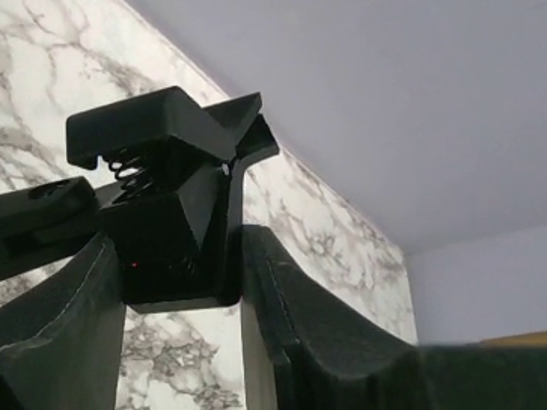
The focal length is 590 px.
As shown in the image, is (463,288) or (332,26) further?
(463,288)

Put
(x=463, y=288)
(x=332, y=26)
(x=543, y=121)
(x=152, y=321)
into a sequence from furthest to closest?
(x=463, y=288) → (x=543, y=121) → (x=332, y=26) → (x=152, y=321)

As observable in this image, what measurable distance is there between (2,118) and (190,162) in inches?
11.56

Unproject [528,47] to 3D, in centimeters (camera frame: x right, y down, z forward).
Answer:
(27.1, -16.9, 64.6)

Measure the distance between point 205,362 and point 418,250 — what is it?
0.71 m

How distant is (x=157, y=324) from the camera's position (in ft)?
1.53

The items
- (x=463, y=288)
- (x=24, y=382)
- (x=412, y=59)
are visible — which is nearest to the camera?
(x=24, y=382)

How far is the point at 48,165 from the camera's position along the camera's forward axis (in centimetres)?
40.5

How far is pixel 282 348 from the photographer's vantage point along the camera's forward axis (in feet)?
0.26

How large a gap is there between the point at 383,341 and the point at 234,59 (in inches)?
23.03

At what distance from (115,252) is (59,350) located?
4.8 cm

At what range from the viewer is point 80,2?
48.1cm

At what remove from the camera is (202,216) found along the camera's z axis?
0.451 ft

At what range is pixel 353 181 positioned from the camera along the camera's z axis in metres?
0.89

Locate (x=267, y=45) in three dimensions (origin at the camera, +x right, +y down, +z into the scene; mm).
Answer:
(-7, -169, 621)

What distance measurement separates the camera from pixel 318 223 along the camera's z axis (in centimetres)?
80.9

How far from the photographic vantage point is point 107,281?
119 millimetres

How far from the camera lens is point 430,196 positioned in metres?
0.95

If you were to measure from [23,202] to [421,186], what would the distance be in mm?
816

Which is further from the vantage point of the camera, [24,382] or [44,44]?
[44,44]

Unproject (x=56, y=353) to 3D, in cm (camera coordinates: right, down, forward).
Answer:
(-3.1, 2.1, 8.2)

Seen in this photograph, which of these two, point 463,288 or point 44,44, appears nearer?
point 44,44

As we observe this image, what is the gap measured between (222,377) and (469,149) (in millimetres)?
491
